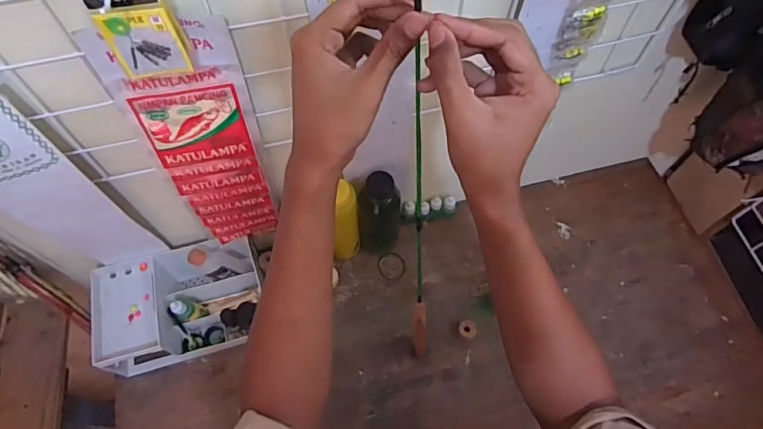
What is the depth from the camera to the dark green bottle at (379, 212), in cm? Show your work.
Edges: (379, 170), (379, 254)
Actual size parallel to the image plane ≈ 13.2 cm
Size in the image = 254 − 170 = 84 px
Focal length ≈ 480 px
Depth = focal length × actual size / size in the image = 480 × 13.2 / 84 = 75.4 cm
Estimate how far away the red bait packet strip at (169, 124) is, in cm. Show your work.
Edges: (94, 27), (234, 239)
Actual size parallel to the image plane ≈ 29.3 cm
Size in the image = √((234 − 94)² + (239 − 27)²) = 254 px
Depth = focal length × actual size / size in the image = 480 × 29.3 / 254 = 55.4 cm
